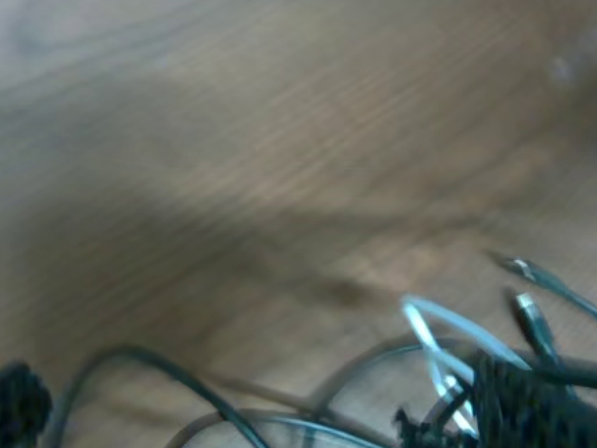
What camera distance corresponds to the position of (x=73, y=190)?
0.218 metres

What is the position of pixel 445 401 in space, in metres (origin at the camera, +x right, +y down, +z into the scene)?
(0.067, 0.082, 0.211)

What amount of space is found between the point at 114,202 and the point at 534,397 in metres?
0.198

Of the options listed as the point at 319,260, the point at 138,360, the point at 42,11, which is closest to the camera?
the point at 138,360

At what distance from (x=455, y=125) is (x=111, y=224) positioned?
0.198 metres

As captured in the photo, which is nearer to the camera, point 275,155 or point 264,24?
point 275,155

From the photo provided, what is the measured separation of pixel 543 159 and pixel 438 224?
0.080 m

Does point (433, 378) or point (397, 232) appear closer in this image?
point (433, 378)

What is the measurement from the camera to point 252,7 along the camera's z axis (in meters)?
0.277

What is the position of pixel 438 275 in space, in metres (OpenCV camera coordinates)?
(0.070, 0.026, 0.232)

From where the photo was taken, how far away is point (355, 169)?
24.7 cm

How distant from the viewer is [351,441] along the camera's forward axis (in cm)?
19.8

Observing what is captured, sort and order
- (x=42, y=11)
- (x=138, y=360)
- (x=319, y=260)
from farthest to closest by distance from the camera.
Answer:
(x=42, y=11), (x=319, y=260), (x=138, y=360)

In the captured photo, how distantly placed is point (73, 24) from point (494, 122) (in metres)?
0.253

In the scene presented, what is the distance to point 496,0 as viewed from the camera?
30.9cm

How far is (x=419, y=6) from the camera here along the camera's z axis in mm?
298

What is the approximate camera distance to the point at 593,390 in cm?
22.4

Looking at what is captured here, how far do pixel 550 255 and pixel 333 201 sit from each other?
11.8cm

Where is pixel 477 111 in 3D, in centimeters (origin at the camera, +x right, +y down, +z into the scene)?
(10.4, -6.6, 27.4)

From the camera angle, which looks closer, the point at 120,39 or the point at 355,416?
the point at 355,416

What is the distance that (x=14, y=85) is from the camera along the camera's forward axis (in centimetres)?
23.3

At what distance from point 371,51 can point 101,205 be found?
182mm

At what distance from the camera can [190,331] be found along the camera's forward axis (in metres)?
0.203
